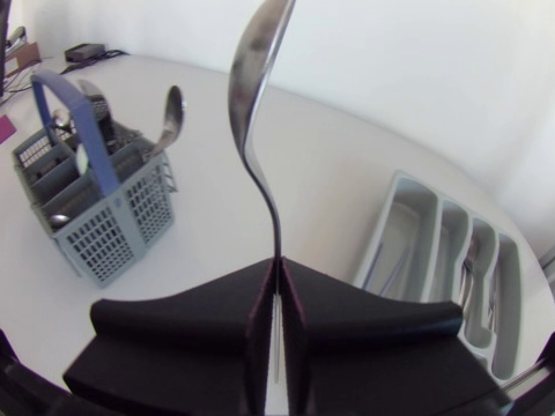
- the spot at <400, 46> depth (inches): 18.4
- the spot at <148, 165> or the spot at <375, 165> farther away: spot at <375, 165>
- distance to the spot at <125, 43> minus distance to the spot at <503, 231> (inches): 17.8
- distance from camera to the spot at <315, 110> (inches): 24.0
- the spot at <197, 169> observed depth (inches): 16.3
